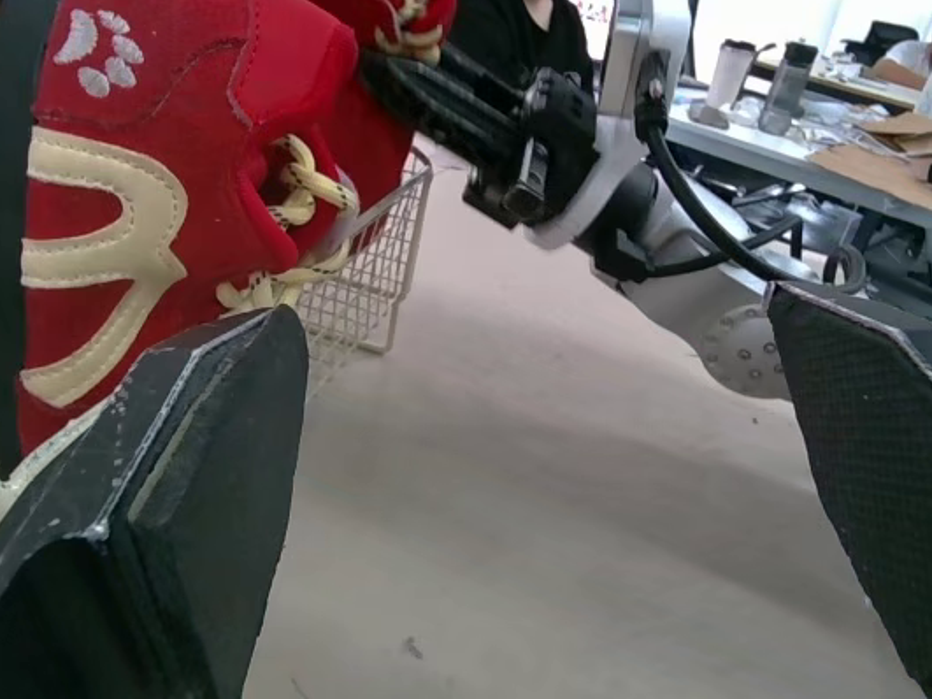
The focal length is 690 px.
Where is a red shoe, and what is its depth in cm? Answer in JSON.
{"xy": [186, 62], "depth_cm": 13.8}
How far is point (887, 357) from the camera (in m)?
0.07
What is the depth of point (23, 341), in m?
0.17
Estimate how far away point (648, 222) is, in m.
0.30
